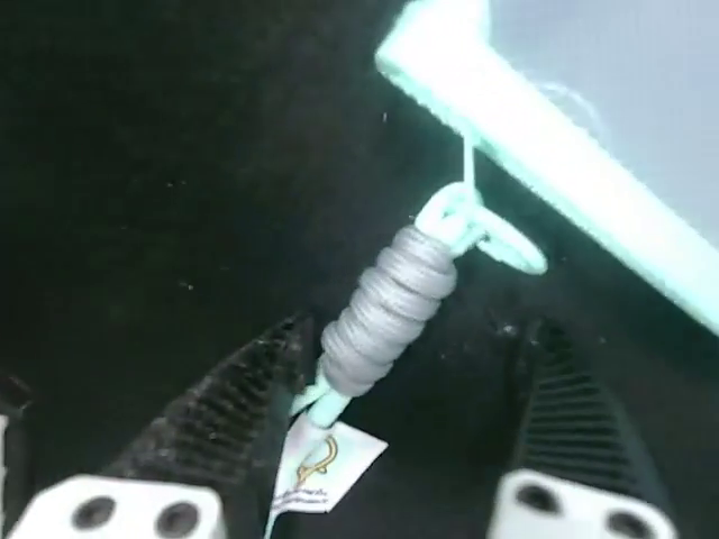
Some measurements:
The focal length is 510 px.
1. The white tag at column 319, row 463 is less than 3 inches from camera, true? Format: JSON
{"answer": false}
2. Distance from camera to the spot at column 236, row 34: does it exceed 9 inches? Format: JSON
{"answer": false}
3. The spot at column 369, row 212: less than 6.2 inches from camera? Format: JSON
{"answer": true}
4. Estimate, in the real 3D scene, the distance from the white tag at column 319, row 463 to the spot at column 369, row 212. Measure in inches. Format: JSON
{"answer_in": 2.5}
5. How far is the spot at column 205, row 233 from me, looking through this camera in inches? Format: JSON
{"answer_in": 4.6}
6. Which is nearest the camera out of the spot at column 73, row 234 and the spot at column 598, row 434? Format: JSON
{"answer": "spot at column 598, row 434"}
7. Give me the depth of the spot at column 536, row 402. Measure in inches. Format: JSON
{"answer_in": 3.7}
8. What is the distance between the camera and the spot at column 362, row 384 in inches? Format: JSON
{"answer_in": 4.1}
